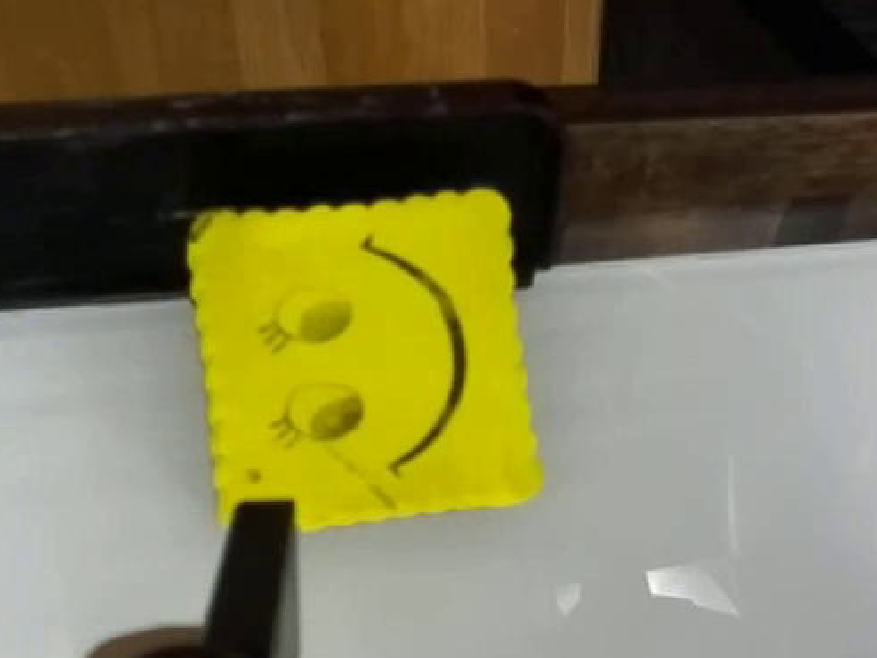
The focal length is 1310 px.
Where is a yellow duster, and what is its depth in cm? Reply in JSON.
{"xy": [372, 367], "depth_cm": 20.3}
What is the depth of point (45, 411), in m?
0.22
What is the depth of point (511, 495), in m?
0.21
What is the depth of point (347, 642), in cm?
21.8
